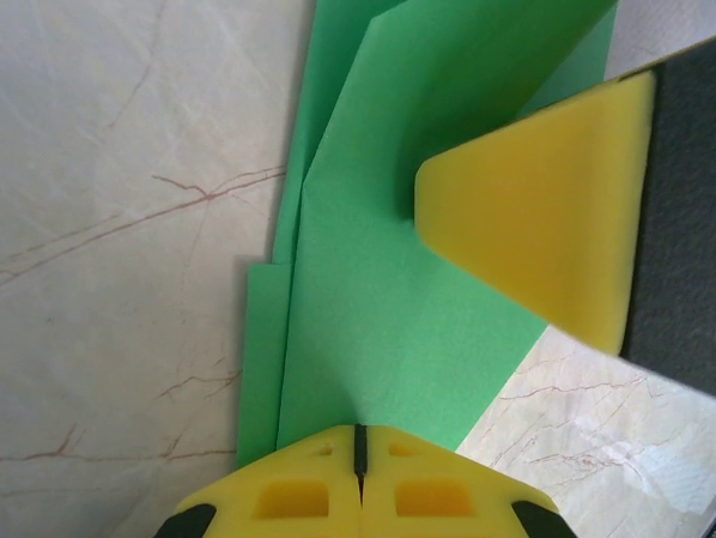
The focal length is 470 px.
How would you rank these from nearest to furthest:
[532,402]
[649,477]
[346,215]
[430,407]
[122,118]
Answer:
[122,118]
[346,215]
[430,407]
[532,402]
[649,477]

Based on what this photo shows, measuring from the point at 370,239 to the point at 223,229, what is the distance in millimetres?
27

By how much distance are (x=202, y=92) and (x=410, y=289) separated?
0.051m

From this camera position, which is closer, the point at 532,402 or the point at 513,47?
the point at 513,47

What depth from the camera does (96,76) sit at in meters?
0.057

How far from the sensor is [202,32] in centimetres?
6.3

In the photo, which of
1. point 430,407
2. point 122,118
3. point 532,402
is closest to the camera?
point 122,118

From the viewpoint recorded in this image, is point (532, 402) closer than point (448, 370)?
No

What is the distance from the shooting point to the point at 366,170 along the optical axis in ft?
0.267

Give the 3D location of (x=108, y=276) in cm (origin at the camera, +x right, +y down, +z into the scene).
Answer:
(-3.3, 0.1, 6.1)

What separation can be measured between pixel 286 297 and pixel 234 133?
0.027m

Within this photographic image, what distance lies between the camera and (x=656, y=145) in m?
0.051

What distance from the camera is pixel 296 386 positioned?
0.269 ft

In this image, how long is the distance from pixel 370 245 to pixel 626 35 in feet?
0.355

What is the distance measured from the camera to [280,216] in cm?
7.5

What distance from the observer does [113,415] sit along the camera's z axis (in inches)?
2.55

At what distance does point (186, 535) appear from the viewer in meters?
0.055

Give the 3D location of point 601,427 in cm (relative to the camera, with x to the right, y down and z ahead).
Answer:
(9.1, 5.9, 17.4)

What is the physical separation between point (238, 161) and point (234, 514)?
49 mm

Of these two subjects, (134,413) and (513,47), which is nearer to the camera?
(134,413)

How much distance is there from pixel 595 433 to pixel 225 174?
0.165 metres

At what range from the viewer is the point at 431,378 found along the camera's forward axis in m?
0.103

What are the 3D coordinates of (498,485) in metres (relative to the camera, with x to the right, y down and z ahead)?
(0.020, 0.031, 0.066)
